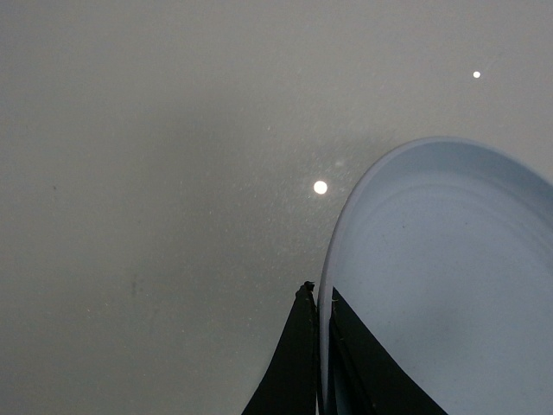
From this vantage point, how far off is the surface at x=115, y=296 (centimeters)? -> Estimated at 19.2 cm.
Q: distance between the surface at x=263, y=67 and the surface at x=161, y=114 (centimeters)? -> Roughly 8.6 cm.
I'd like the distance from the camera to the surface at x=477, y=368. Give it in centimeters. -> Approximately 13.3 cm.
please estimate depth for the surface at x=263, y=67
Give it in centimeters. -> I'd estimate 26.3 cm.
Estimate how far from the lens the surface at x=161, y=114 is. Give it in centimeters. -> That's 24.1 cm.
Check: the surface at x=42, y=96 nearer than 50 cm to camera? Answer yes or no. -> yes
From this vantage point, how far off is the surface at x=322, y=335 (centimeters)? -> Maybe 8.3 cm.
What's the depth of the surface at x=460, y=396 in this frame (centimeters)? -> That's 12.7 cm.
